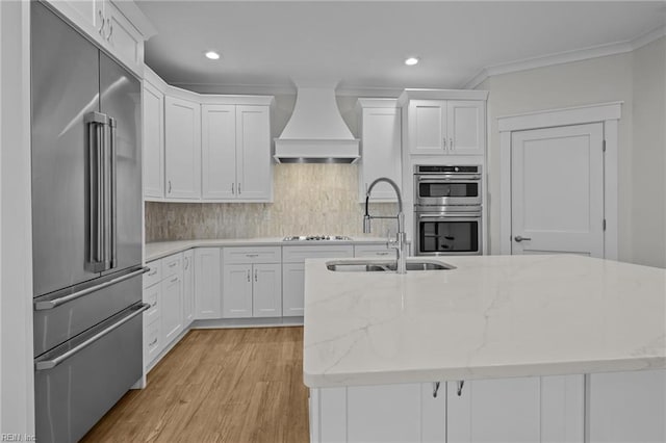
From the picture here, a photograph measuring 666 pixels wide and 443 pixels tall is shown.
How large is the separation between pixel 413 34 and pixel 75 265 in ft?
9.63

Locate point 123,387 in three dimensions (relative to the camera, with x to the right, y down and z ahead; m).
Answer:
(-1.25, 0.99, 2.28)

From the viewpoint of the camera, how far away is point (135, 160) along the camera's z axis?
2.36m

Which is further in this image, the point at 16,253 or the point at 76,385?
the point at 76,385

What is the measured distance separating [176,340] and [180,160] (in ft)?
5.64

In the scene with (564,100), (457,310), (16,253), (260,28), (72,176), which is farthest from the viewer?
(564,100)

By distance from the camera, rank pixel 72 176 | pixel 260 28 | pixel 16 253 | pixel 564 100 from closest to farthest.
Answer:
1. pixel 16 253
2. pixel 72 176
3. pixel 260 28
4. pixel 564 100

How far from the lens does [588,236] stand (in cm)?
360

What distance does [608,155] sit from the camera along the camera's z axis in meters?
3.49

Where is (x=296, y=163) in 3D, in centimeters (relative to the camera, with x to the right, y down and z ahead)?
(-43, -68, 449)

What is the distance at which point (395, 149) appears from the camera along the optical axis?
426cm

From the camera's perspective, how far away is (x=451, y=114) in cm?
404

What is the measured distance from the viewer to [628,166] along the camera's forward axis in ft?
11.2

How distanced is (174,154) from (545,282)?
339cm

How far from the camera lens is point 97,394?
196 cm

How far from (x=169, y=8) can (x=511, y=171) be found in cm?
337

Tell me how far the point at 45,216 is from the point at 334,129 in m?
3.05

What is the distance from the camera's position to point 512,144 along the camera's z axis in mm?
3896

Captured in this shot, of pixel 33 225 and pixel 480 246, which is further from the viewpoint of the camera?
pixel 480 246

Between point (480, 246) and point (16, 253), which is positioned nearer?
point (16, 253)

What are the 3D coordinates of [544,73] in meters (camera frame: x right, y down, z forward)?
(2.07, -1.45, 3.74)

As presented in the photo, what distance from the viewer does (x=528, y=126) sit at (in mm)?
3801

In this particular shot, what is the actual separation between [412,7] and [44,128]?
243cm
